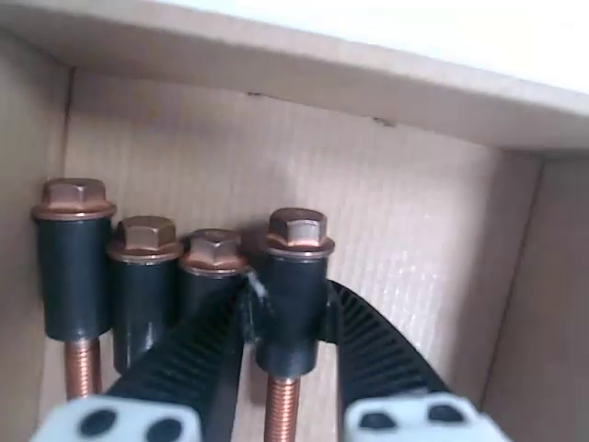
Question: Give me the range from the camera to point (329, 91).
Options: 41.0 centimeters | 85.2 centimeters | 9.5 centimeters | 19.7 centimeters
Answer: 9.5 centimeters

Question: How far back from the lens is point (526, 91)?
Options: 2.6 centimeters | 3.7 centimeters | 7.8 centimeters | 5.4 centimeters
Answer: 7.8 centimeters

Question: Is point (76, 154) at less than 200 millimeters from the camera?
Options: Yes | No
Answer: Yes

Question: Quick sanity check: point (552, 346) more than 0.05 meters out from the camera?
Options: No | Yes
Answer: Yes

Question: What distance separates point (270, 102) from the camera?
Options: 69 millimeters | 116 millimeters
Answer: 116 millimeters

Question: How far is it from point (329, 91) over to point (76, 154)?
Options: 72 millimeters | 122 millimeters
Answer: 72 millimeters

